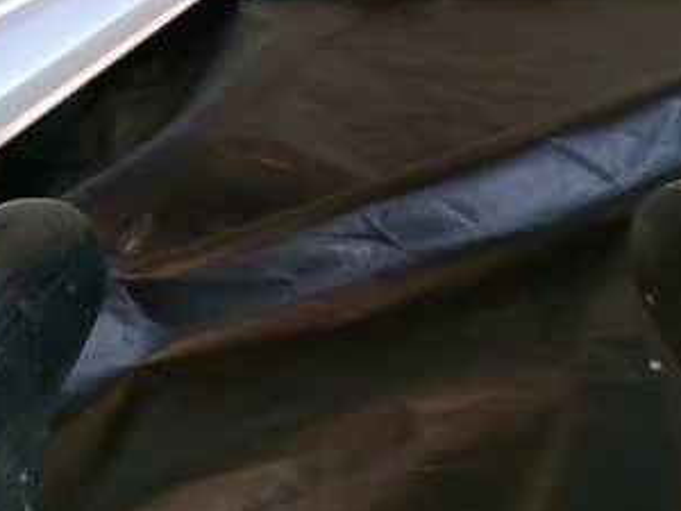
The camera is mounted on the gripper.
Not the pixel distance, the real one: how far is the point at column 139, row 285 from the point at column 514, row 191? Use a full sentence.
Taking depth into account, the point at column 139, row 285 and the point at column 514, row 191 are 13.8 cm apart.
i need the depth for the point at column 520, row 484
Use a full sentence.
Relative to the camera, the point at column 520, row 484 sits at a depth of 21.8 cm.
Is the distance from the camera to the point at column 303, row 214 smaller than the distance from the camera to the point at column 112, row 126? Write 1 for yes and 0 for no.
1
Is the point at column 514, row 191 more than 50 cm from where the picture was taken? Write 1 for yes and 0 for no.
0
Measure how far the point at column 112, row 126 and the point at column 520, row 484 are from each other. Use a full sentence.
The distance separating the point at column 112, row 126 and the point at column 520, row 484 is roughly 32.6 cm.
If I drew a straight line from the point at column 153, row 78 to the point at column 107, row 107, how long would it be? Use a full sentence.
Between the point at column 153, row 78 and the point at column 107, row 107, the distance is 4.1 cm.
